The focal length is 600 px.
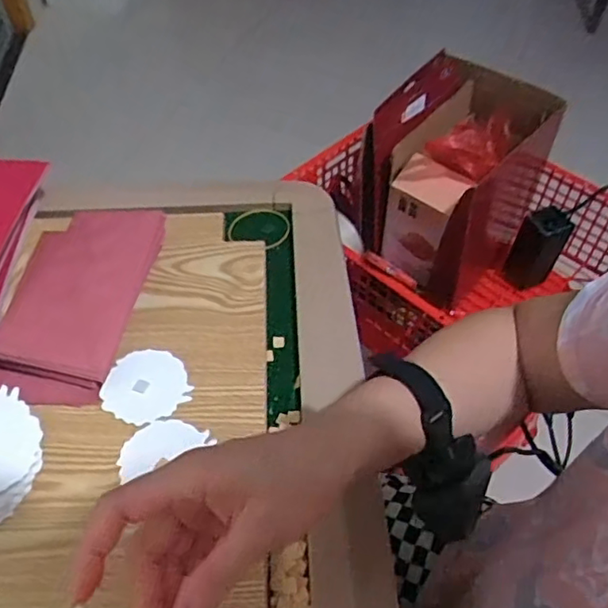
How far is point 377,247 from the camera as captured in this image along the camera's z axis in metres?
0.868

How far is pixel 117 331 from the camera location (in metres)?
0.500

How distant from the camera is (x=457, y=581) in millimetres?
482

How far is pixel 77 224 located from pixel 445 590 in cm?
46.9

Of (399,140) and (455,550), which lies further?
(399,140)

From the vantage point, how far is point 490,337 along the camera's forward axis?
0.390 m

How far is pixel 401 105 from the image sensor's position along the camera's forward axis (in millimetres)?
777

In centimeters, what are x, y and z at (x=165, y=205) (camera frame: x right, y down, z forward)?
(-14.2, -10.2, 62.0)

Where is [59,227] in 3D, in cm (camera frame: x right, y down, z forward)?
(-24.1, -7.5, 59.3)

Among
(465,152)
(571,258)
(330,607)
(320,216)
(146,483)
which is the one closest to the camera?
(146,483)

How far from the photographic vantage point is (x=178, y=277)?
55.8 cm

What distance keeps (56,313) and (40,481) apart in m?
0.133

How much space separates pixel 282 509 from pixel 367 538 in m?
0.164

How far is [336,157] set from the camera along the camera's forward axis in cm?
90.5

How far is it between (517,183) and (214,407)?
0.598 m

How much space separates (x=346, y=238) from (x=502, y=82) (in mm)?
299

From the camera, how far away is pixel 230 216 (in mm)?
626

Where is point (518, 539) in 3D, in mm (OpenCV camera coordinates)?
(154, 168, 431)

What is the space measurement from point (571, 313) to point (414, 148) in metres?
0.475

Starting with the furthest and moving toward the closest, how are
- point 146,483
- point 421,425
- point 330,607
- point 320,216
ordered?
point 320,216 > point 330,607 > point 421,425 > point 146,483

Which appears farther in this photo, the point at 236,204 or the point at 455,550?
the point at 236,204

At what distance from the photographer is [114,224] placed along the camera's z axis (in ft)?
1.848

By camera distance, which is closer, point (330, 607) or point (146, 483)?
point (146, 483)
